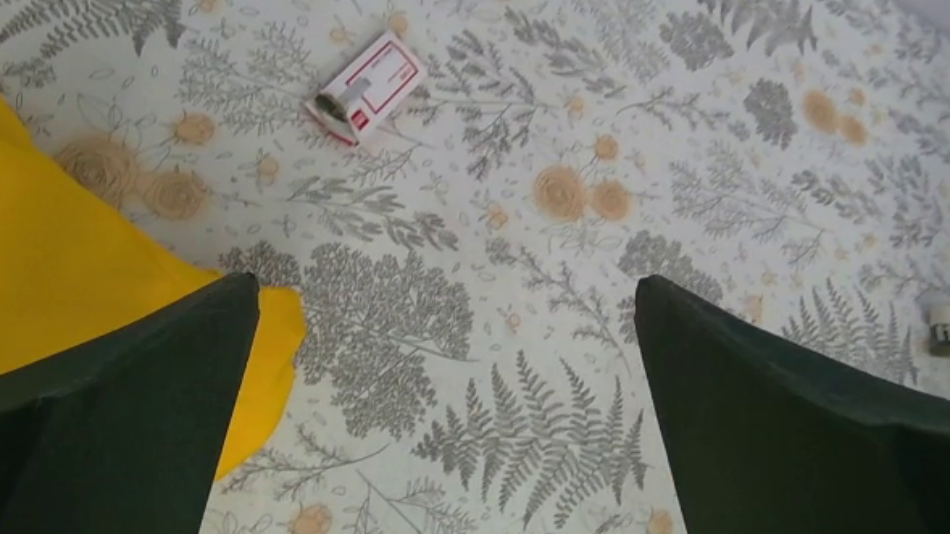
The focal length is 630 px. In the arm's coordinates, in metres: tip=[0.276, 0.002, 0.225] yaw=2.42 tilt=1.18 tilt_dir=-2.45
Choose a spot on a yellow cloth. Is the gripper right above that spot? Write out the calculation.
Yellow cloth: pixel (44, 270)
Where the gripper would land: (307, 340)
Error right in the picture ~ -0.113 m
Error up in the picture ~ 0.019 m
Picture right, in the arm's axes = (cos(yaw), sin(yaw)) = (cos(2.42), sin(2.42)) = (-0.751, 0.661)
Picture up, in the arm's axes = (-sin(yaw), cos(yaw)) = (-0.661, -0.751)
Move = error right * picture right + error up * picture up = -0.113 * (-0.751, 0.661) + 0.019 * (-0.661, -0.751) = (0.072, -0.089) m
Target = tip + move = (0.276, 0.002) + (0.072, -0.089) = (0.348, -0.087) m
Length of the move = sqrt(0.072**2 + (-0.089)**2) = 0.114 m
Lined up (within 0.02 m)? 0.114 >= 0.02, so no
